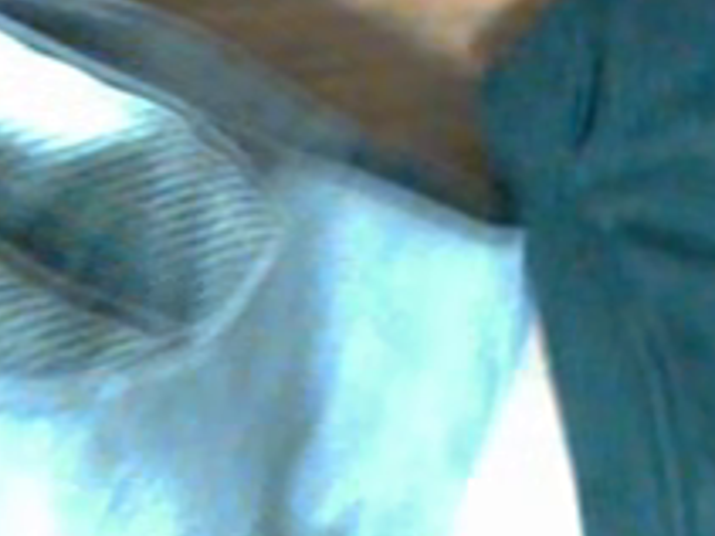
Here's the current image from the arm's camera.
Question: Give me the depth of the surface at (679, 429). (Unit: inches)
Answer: 8.5 in

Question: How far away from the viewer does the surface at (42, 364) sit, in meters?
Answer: 0.140 m

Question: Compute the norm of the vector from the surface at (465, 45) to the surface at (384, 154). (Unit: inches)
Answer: 1.3 in

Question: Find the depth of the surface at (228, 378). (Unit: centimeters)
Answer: 13.9 cm

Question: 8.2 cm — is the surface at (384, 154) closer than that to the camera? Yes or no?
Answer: No

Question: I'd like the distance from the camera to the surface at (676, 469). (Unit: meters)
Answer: 0.218 m

